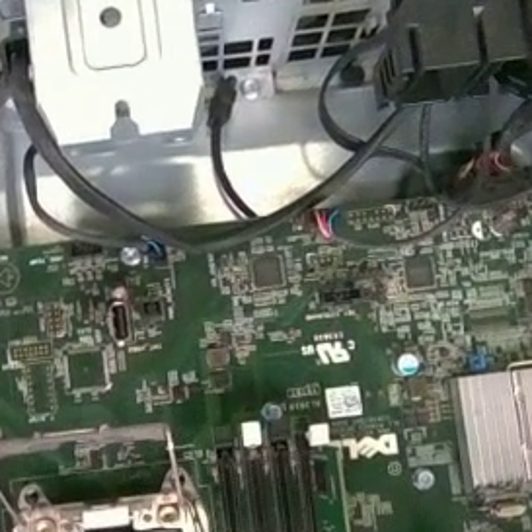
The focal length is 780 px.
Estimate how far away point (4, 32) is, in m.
0.258
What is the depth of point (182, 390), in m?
0.296
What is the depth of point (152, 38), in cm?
22.2
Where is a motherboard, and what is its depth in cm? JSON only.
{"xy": [437, 408], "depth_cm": 29.5}
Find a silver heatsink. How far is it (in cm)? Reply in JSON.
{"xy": [519, 418], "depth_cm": 28.5}
